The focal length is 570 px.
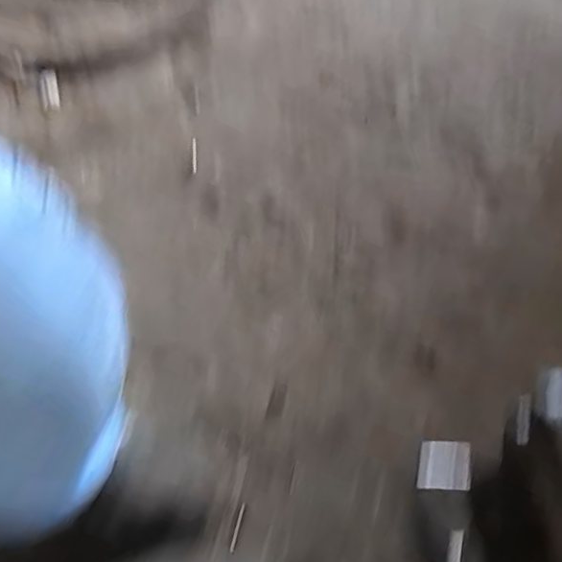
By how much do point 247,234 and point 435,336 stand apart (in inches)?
10.65

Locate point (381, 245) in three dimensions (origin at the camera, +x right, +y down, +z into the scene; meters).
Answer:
(0.119, -0.043, 0.663)

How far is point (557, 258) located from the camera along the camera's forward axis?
629mm

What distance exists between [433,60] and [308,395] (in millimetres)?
616

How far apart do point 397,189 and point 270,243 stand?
176mm

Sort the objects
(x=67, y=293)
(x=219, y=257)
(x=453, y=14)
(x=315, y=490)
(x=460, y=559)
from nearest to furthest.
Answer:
(x=67, y=293) < (x=460, y=559) < (x=315, y=490) < (x=219, y=257) < (x=453, y=14)

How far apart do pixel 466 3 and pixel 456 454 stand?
83.7 cm

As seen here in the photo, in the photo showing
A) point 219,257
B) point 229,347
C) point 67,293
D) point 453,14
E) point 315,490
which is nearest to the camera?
point 67,293

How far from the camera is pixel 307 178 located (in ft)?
2.460

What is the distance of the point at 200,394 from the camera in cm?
58.8

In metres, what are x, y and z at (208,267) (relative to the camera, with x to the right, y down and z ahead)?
(-0.086, -0.018, 0.698)

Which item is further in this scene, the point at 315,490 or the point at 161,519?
the point at 315,490

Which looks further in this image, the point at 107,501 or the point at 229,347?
the point at 229,347

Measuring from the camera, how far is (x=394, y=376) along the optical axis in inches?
23.24

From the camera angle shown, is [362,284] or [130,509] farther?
[362,284]

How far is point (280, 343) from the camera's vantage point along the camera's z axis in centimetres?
61.9

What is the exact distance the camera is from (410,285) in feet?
2.088

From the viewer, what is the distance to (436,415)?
0.561 metres

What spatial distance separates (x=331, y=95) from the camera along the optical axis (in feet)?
2.835

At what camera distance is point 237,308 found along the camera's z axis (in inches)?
25.38

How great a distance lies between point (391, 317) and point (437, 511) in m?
0.205

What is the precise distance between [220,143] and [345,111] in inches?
7.64

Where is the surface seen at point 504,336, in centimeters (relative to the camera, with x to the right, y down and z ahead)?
(23.9, 5.9, 58.9)
